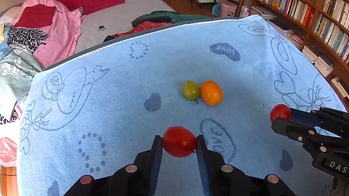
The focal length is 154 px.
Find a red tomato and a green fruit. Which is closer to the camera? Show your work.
Red tomato: at (178, 141), depth ≈ 11.2 cm
Green fruit: at (191, 89), depth ≈ 24.6 cm
Depths: 11.2 < 24.6
Answer: red tomato
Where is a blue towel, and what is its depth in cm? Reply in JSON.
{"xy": [130, 85], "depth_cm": 27.7}
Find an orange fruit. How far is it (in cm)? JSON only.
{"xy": [211, 93], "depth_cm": 23.7}
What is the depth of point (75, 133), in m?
0.214
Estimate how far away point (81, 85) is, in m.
0.274
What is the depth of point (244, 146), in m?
0.212
